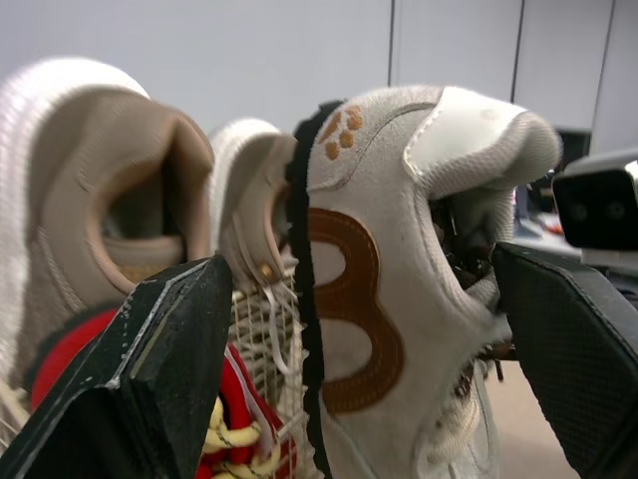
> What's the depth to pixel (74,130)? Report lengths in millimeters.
174 millimeters
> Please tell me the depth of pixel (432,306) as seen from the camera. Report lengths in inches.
3.7 inches
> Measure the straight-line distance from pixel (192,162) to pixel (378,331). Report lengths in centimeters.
14.0 centimeters
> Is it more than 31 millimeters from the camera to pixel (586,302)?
Yes
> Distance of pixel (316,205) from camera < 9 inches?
Yes
